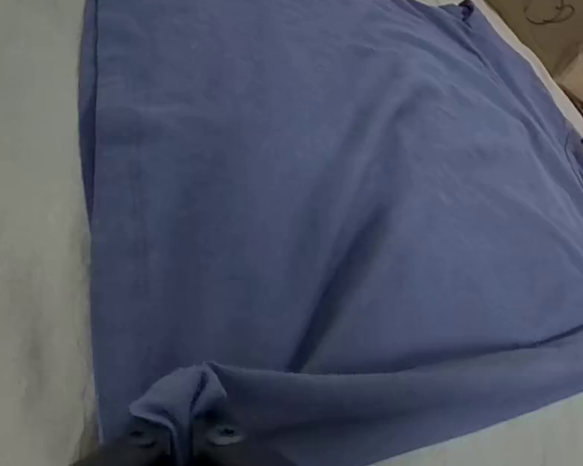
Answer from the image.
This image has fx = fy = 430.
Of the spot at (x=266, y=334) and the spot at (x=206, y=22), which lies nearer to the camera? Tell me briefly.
The spot at (x=266, y=334), I think.
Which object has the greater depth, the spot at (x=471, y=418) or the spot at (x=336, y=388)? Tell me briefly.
The spot at (x=471, y=418).
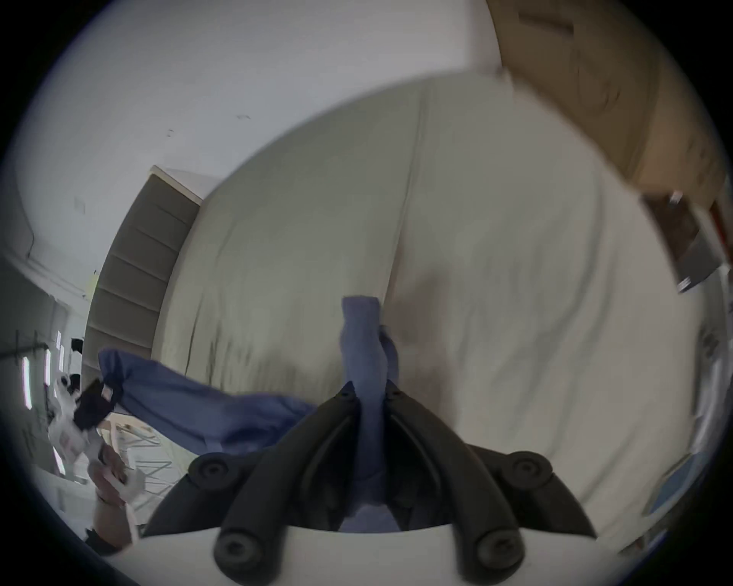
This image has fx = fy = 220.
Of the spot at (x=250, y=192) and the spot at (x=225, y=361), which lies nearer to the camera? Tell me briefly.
The spot at (x=225, y=361), I think.
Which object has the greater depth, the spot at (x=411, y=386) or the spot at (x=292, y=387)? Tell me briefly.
The spot at (x=292, y=387).
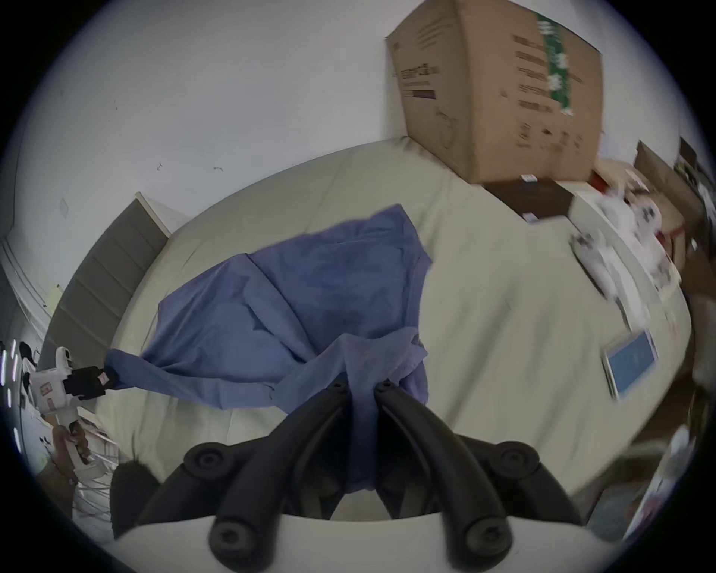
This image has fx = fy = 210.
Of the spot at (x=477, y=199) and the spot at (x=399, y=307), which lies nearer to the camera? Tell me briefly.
The spot at (x=399, y=307), I think.
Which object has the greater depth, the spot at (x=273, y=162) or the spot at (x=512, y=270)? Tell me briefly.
The spot at (x=273, y=162).
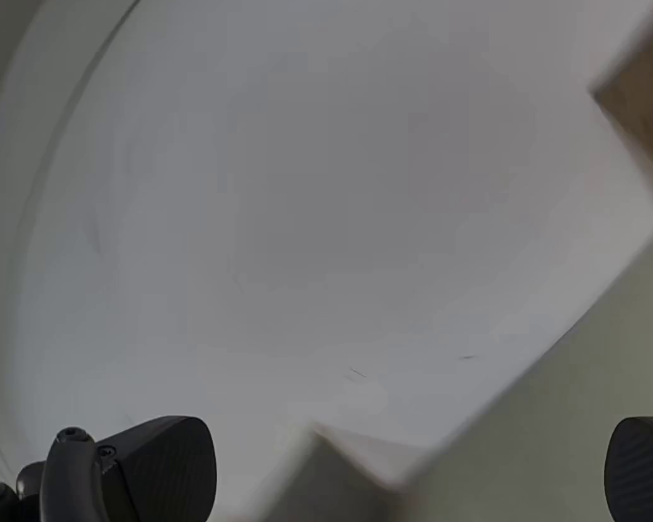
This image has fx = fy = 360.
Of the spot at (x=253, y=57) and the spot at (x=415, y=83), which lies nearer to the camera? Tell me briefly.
The spot at (x=415, y=83), I think.
